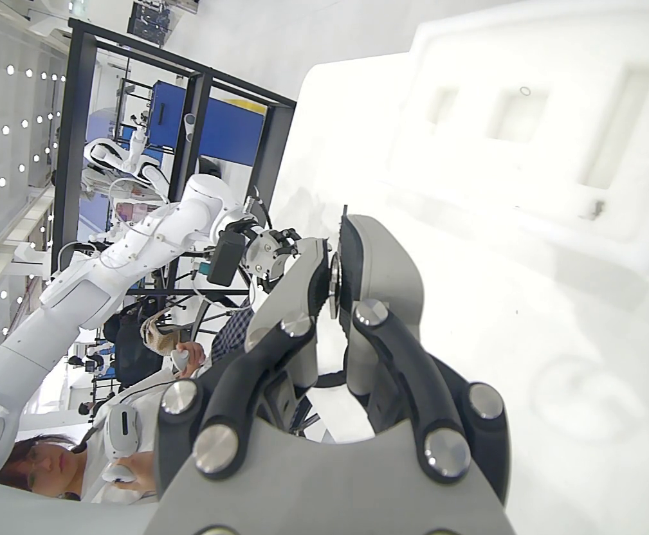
### Using depth, how far is pixel (433, 182) from pixel (360, 114)? Use mm.
242

### So is pixel (306, 38) further from the camera than 4100 mm, would you say? Return a boolean.
false

### I'd like to know which is nearer the camera: pixel (360, 114) or pixel (255, 132).
pixel (360, 114)

